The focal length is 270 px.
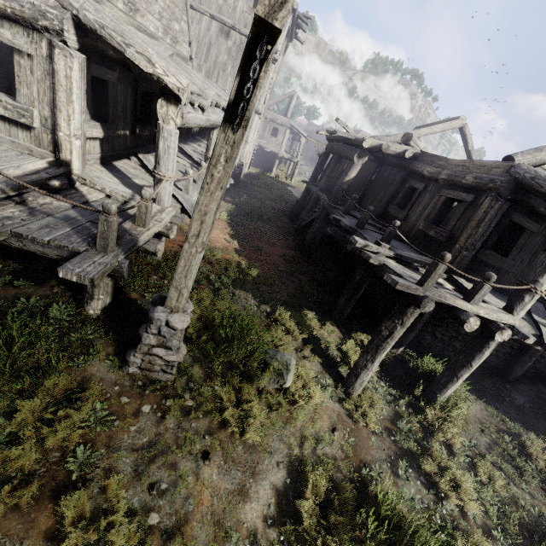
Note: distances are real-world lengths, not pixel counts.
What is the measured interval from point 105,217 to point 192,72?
7.45 meters

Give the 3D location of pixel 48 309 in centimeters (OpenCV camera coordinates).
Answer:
(-376, 61, 457)

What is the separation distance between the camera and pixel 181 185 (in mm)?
8422

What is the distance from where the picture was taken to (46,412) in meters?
3.40

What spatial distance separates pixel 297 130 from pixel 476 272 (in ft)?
87.0

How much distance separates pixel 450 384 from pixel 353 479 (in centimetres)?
352

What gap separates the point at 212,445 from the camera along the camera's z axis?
4.11 meters

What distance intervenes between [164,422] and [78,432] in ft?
3.43

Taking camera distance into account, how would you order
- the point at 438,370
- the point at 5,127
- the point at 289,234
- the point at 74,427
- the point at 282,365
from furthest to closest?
the point at 289,234 > the point at 438,370 > the point at 5,127 > the point at 282,365 > the point at 74,427

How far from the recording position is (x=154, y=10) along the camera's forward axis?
7844mm

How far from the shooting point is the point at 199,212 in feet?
11.2

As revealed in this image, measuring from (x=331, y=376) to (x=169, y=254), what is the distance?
5226 mm

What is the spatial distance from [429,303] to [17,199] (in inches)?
298

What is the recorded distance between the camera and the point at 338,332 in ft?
25.2

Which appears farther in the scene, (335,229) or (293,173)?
(293,173)

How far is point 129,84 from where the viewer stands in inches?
294

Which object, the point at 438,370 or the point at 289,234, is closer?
the point at 438,370

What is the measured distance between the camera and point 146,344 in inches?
162

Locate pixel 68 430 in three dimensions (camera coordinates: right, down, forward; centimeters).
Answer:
(-239, 184, 319)

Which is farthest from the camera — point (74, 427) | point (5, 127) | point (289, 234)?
point (289, 234)

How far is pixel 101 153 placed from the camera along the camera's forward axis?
7043 mm

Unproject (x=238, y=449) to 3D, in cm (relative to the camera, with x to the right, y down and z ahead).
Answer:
(-53, 270, 419)

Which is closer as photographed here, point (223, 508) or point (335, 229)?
point (223, 508)
